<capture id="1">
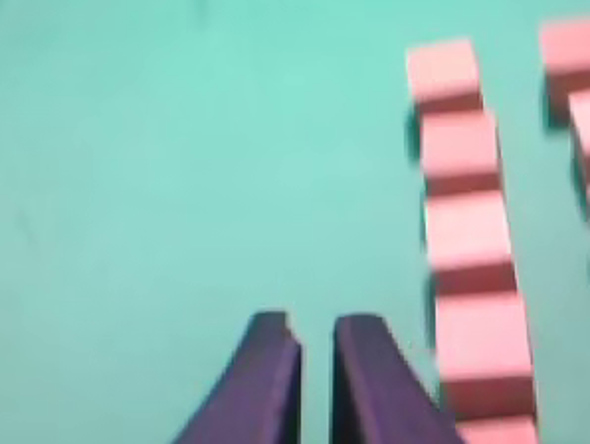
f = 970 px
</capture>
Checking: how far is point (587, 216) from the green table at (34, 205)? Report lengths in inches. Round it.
About 10in
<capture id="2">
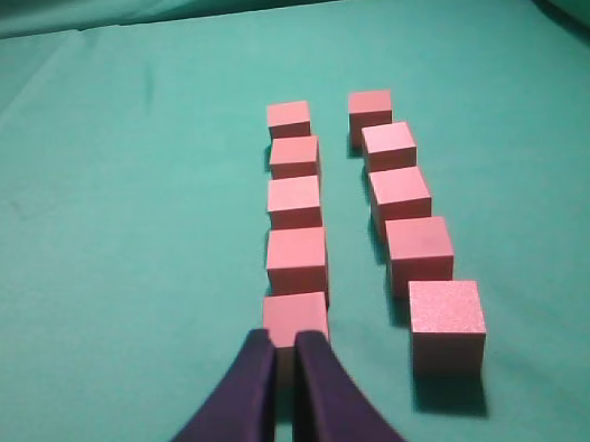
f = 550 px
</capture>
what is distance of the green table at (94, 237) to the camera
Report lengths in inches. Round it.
About 14in
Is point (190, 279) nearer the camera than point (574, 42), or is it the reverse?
Point (190, 279)
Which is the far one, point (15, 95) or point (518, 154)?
Point (15, 95)
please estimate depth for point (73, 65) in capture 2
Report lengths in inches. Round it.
About 22in
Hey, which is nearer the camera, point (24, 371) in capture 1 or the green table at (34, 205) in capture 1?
Point (24, 371) in capture 1
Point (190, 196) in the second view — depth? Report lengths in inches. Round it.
About 14in
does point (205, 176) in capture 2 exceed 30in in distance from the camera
No
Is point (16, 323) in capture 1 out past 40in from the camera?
No
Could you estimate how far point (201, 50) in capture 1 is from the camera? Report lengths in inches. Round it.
About 20in
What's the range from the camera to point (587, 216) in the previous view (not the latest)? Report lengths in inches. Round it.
About 15in
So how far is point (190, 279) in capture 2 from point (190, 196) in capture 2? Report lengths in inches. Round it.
About 3in
